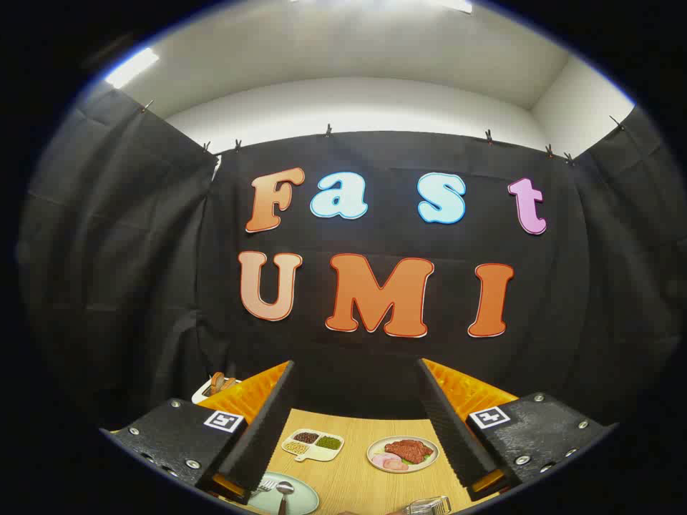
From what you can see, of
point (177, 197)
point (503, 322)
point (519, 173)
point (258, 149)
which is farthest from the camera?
point (258, 149)

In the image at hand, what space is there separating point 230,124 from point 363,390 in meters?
1.916

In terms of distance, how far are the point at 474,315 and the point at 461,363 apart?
8.69 inches

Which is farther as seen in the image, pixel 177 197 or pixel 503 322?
pixel 177 197

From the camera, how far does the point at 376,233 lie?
863 millimetres

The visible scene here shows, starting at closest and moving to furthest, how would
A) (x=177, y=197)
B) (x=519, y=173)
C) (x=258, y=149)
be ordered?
(x=519, y=173)
(x=177, y=197)
(x=258, y=149)

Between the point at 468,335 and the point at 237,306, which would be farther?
the point at 237,306

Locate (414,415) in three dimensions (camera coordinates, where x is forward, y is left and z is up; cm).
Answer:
(70.4, -27.8, -73.1)

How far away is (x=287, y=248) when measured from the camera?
94.1 cm

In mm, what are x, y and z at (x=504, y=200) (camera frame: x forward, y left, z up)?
(763, -648, 275)

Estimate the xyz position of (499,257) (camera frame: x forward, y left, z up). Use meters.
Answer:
(0.738, -0.578, 0.005)

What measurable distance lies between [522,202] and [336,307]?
90.9cm

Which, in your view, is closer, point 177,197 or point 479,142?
point 479,142

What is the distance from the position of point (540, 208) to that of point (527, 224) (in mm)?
131

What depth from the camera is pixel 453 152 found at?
2.779 ft

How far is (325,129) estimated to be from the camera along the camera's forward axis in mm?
1050

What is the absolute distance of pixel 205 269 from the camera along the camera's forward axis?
101.4 centimetres

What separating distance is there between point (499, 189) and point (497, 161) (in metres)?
0.178

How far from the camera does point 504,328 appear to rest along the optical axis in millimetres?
691

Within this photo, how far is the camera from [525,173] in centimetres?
75.1

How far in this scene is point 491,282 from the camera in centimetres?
73.1

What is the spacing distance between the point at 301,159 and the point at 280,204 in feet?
0.882

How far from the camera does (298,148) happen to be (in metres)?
1.027
